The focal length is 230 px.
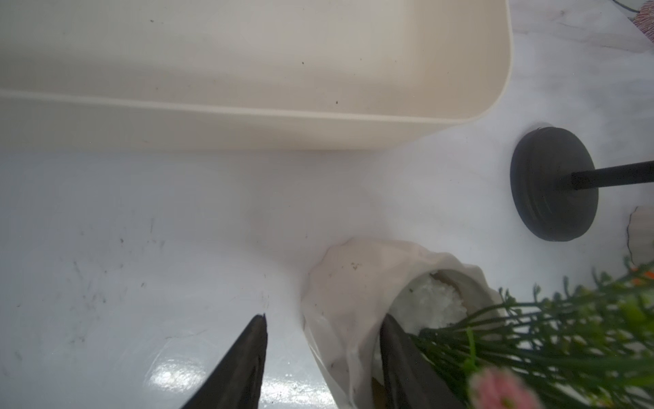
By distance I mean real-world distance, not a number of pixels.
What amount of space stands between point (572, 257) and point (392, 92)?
0.262 m

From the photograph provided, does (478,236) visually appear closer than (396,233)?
No

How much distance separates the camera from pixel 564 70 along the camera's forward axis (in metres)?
0.271

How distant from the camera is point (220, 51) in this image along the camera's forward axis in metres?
0.153

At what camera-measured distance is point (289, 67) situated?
0.166m

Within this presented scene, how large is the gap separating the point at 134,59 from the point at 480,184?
28.1 centimetres

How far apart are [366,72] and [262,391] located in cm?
22.6

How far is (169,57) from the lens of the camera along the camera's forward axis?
0.143 metres

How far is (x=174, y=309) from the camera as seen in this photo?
5.34 inches

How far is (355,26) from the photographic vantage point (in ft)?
0.607

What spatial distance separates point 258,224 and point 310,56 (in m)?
0.122

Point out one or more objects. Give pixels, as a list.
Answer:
- orange-flowered pot (347, 283)

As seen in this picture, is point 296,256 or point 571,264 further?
point 571,264

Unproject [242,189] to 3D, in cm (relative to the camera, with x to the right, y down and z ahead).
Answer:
(-5.4, -0.6, 15.3)

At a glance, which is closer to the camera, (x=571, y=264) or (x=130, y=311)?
(x=130, y=311)

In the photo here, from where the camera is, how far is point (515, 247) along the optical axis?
22.4cm

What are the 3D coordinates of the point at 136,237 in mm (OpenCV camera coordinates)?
(-109, 21, 133)

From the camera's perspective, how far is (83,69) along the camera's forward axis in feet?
0.425
